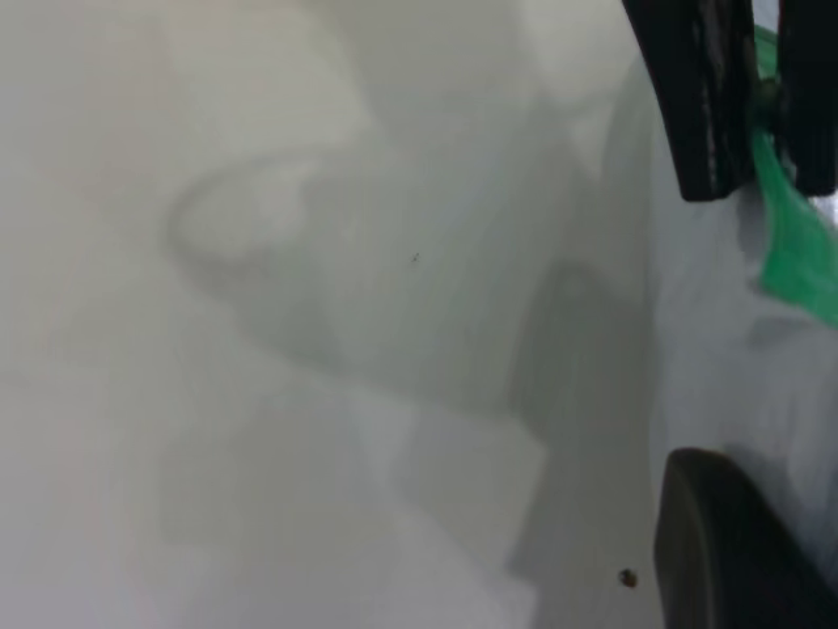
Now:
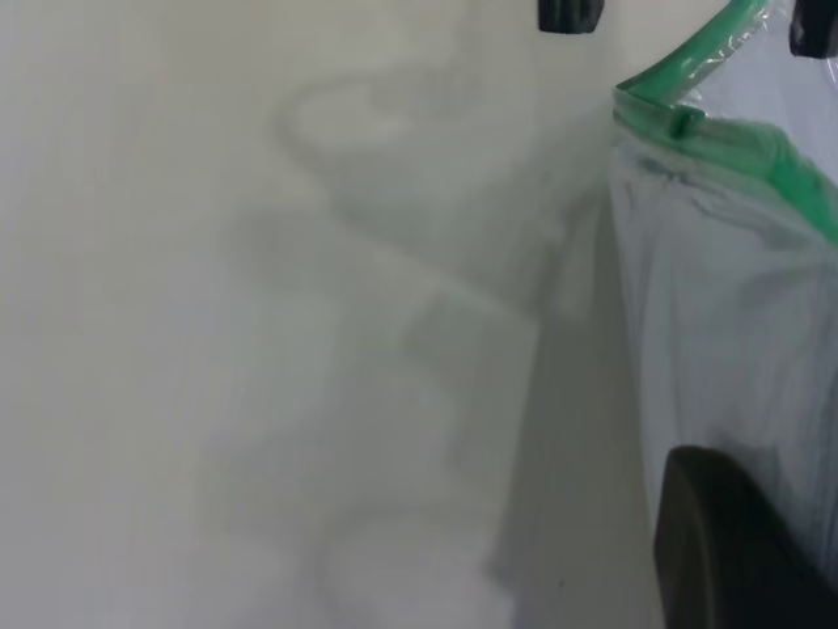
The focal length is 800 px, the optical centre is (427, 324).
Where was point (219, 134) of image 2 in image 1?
[47, 253]
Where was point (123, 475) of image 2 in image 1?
out of view
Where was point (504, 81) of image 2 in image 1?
[369, 141]
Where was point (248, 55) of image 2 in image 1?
[72, 151]
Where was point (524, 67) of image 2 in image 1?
[389, 121]
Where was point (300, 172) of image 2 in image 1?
[146, 286]
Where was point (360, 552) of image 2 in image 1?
out of view
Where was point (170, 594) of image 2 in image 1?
out of view
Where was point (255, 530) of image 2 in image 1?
out of view
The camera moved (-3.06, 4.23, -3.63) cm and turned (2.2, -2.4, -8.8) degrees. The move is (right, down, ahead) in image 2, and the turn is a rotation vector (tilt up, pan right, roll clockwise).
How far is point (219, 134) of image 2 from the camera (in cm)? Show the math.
In image 1: (47, 253)
Lens distortion: small
Without the rotation = (47, 253) rotated by (-2.2, 2.4, 8.8) degrees = (101, 231)
Disparity in x = 101 − 219 = -118 px
Pixels from centre = 101 − 427 = -326 px
Depth = (focal length × move right − pixels from centre × move ahead) / disparity = (800 × (-3.06) − (-326) × (-3.63)) / (-118) = (-2448 − 1183.38) / (-118) = -3631.38 / (-118) = 30.8 cm
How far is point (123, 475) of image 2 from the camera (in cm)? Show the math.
In image 1: out of view, so can't triangulate
Depth ≈ 24.7 cm
